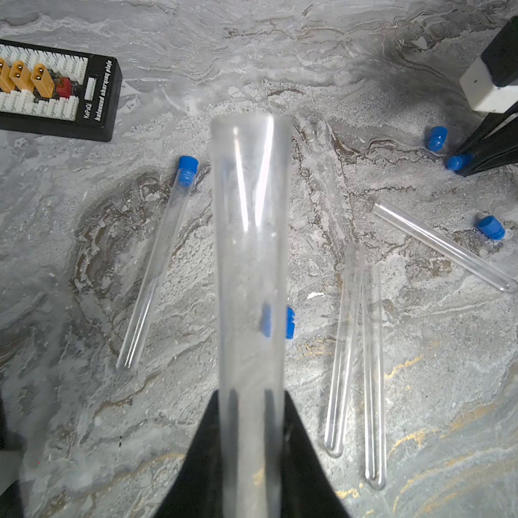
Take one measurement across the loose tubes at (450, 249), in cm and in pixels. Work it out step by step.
Real span: about 15.6 cm
Edges: (375, 204), (517, 290)
Span in the image = sqrt((517 - 375)^2 + (290 - 204)^2) = 166 px
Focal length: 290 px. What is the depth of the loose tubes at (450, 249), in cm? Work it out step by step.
Depth = focal length * real span / span in the image = 290 * 15.6 / 166 = 27.3 cm
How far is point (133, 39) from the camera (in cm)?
28.2
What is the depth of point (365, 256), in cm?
25.9
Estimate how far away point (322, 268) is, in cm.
24.9
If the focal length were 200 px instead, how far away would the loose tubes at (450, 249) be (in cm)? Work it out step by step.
Depth = focal length * real span / span in the image = 200 * 15.6 / 166 = 18.8 cm
